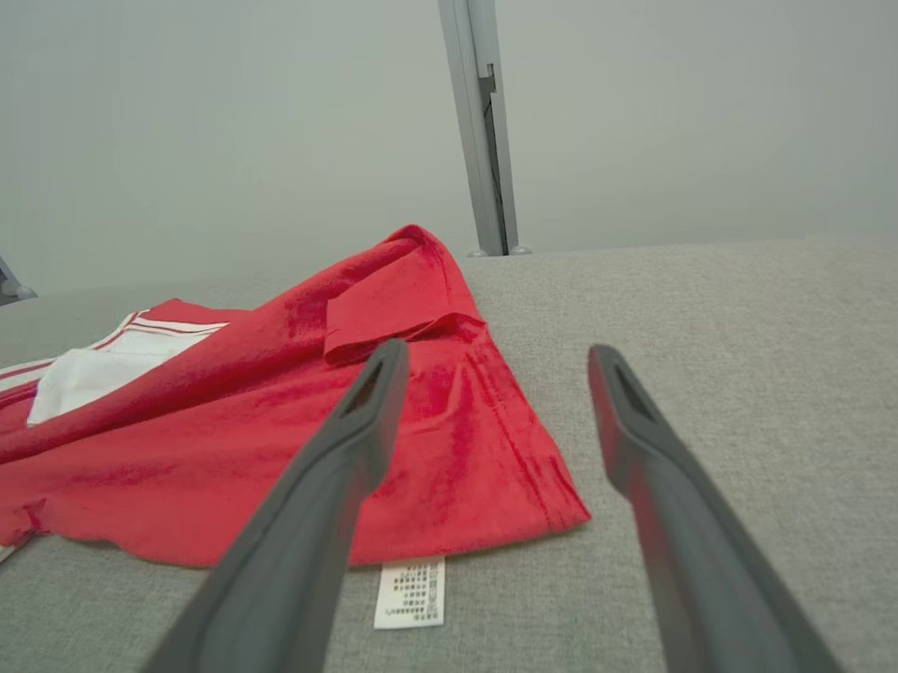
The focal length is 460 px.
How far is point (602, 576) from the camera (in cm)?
16.5
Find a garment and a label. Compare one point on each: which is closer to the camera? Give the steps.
Garment: at (146, 465), depth: about 21.8 cm
Label: at (412, 578), depth: about 17.2 cm
Depths: 17.2 < 21.8
Closer to the camera: label
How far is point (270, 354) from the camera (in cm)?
26.8
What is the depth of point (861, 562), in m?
0.16
